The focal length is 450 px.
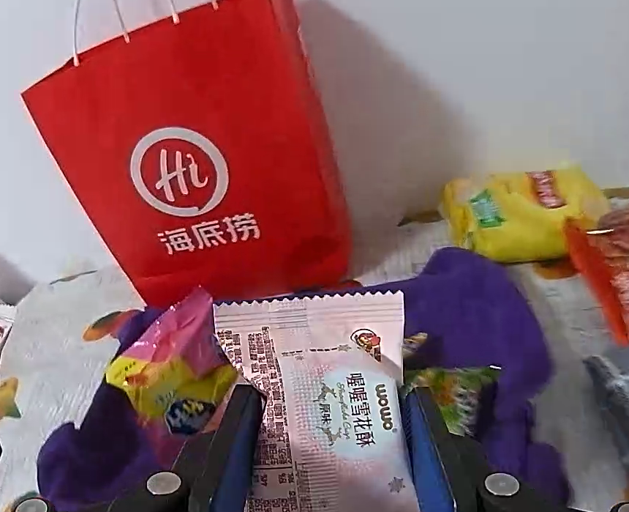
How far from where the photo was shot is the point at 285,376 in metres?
0.12

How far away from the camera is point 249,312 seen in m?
0.13

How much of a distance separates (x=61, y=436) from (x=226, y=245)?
219 millimetres

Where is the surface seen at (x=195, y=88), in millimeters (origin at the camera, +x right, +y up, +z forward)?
(-88, 124, 308)

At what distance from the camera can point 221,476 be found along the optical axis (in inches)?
2.97

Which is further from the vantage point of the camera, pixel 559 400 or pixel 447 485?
pixel 559 400

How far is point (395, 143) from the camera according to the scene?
460 millimetres

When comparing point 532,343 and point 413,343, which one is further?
point 413,343

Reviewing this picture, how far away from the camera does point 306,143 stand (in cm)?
34.0

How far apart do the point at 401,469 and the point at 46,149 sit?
0.54 metres

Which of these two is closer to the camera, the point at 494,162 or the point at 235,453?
the point at 235,453

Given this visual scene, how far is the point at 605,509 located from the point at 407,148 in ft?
1.26

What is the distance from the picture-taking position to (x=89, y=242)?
558 mm

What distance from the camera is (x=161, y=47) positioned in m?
0.29

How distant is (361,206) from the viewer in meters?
0.51

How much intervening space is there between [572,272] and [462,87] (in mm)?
211

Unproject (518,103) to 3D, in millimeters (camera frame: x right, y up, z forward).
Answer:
(213, 163, 420)

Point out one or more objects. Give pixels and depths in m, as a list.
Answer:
- flat pink snack packet [324, 408]: 0.111 m
- purple cloth [478, 313]: 0.321 m
